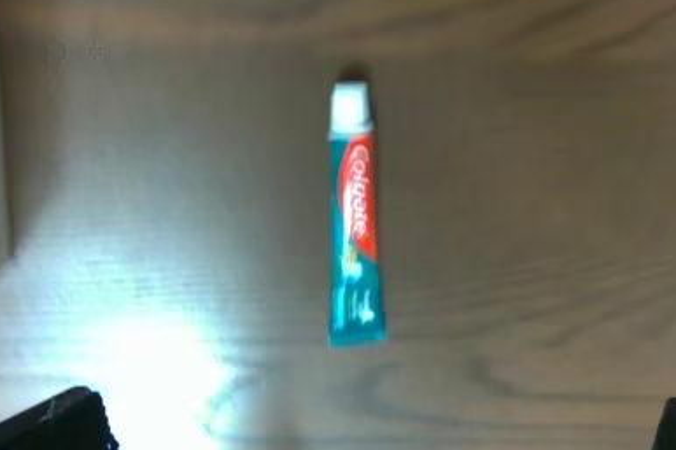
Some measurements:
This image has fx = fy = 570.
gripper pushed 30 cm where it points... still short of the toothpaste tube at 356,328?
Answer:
No.
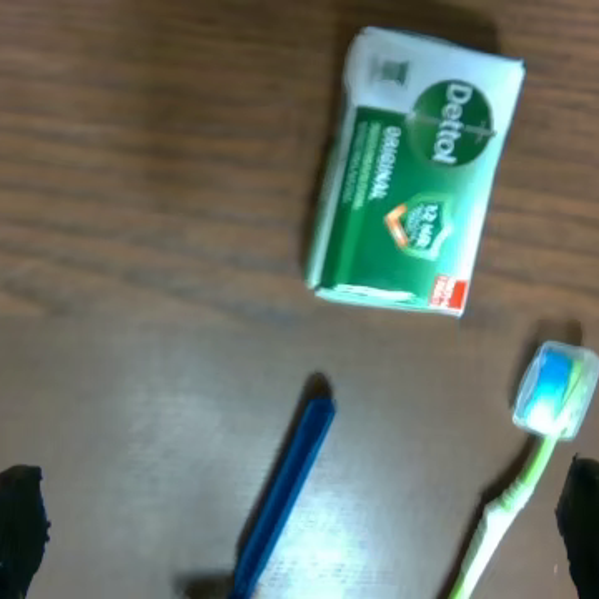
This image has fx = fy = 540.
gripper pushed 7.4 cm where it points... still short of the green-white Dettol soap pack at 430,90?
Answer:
Yes.
